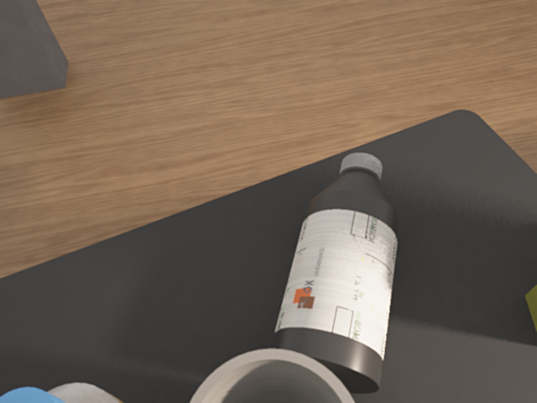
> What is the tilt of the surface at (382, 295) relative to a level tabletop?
approx. 53°
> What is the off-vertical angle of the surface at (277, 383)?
approx. 5°
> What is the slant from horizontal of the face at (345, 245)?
approx. 2°
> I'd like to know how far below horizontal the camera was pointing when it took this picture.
approx. 56°
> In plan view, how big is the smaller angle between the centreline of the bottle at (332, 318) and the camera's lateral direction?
approx. 75°
